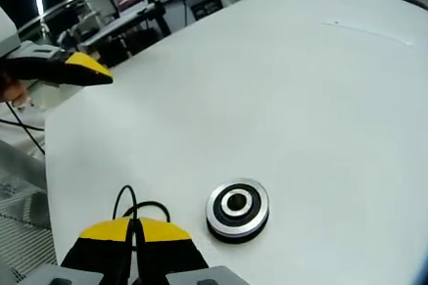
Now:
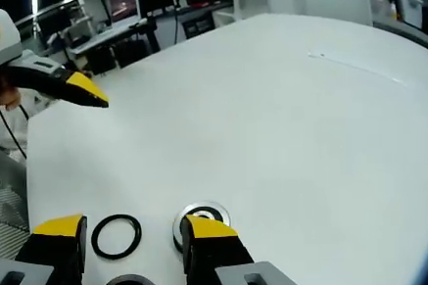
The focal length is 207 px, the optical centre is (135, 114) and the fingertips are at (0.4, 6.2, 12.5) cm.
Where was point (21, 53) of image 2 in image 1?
[19, 44]
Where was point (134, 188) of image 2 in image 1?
[155, 175]
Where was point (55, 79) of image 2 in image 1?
[54, 62]
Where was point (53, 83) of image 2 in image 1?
[53, 67]
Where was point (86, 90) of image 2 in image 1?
[87, 67]
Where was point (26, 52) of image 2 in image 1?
[26, 43]
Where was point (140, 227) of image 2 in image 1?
[169, 214]
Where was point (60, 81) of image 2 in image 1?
[59, 63]
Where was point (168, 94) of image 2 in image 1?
[183, 74]
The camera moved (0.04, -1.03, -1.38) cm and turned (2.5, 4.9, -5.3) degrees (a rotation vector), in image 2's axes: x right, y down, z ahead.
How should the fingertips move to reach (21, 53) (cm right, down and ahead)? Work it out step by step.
In image 1: (19, 44)
Lens distortion: too large to triangulate
Estimated depth ≈ 21.0 cm
Right of the camera ≈ -13.4 cm
Down from the camera ≈ -7.2 cm
Offset = (right, down, depth) - fingertips = (-13.4, -7.2, 21.0) - (0.4, 6.2, 12.5) = (-13.8, -13.4, 8.5) cm
If I closed now, would that point be between the fingertips? no
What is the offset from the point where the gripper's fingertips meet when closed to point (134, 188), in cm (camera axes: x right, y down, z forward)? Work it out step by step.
In image 1: (155, 175)
Lens distortion: small
Corrected for the turn = (155, 175) rotated by (-2.5, -4.9, 5.3) degrees = (131, 186)
Parallax in x = 131 - 134 = -3 px, too small to triangulate
Estimated depth ≈ 20.2 cm
Right of the camera ≈ 0.0 cm
Down from the camera ≈ 7.6 cm
Offset = (right, down, depth) - fingertips = (0.0, 7.6, 20.2) - (0.4, 6.2, 12.5) = (-0.4, 1.4, 7.7) cm
If I closed now, would that point be between the fingertips? no
